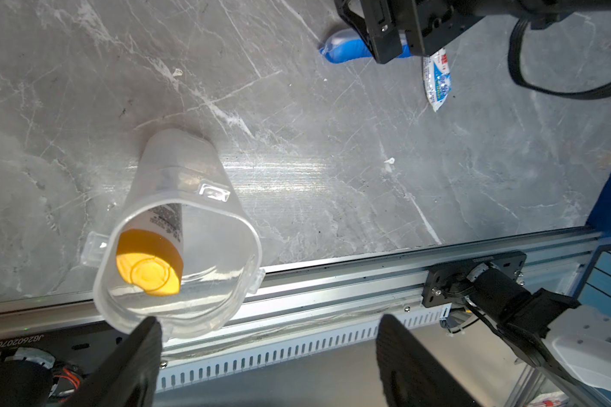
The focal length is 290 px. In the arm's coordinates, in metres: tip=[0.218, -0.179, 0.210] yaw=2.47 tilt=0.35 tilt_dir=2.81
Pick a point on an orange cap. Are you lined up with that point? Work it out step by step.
Orange cap: at (146, 266)
Going straight down, the gripper lands at: (202, 152)
Gap right in the picture: about -0.044 m
Gap up in the picture: about -0.020 m
Picture right, in the arm's axes = (cos(yaw), sin(yaw)) = (cos(2.47), sin(2.47)) = (-0.783, 0.622)
Picture up, in the arm's axes = (-sin(yaw), cos(yaw)) = (-0.622, -0.783)
Move = gap right * picture right + gap up * picture up = -0.044 * (-0.783, 0.622) + (-0.020) * (-0.622, -0.783) = (0.047, -0.012) m
Goal = tip + move = (0.218, -0.179) + (0.047, -0.012) = (0.265, -0.191) m
Distance to move = sqrt(0.047^2 + (-0.012)^2) = 0.049 m
Lined up (within 0.02 m)? 0.049 >= 0.02, so no
